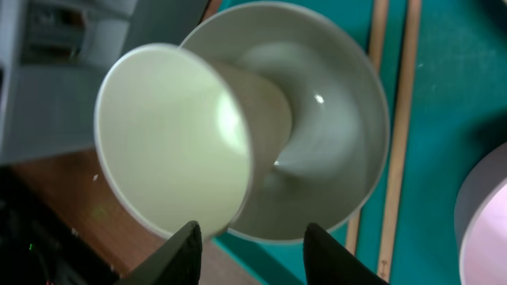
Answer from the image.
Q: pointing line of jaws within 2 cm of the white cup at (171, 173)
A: no
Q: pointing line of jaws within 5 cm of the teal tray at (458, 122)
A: no
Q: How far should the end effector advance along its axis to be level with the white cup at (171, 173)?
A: 3.5 cm
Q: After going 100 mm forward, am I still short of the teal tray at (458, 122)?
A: no
